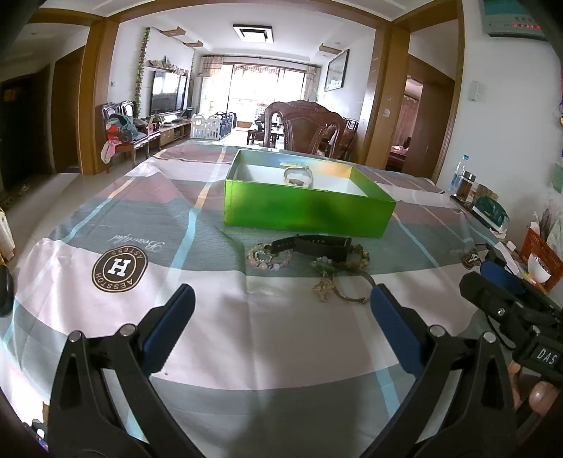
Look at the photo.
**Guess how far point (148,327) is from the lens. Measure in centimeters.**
6.6 cm.

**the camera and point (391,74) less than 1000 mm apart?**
No.

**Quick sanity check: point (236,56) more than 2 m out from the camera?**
Yes.

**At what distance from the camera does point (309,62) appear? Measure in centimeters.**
468.4 cm.

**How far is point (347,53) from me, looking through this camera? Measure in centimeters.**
290.1 cm.

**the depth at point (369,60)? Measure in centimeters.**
222.5 cm.

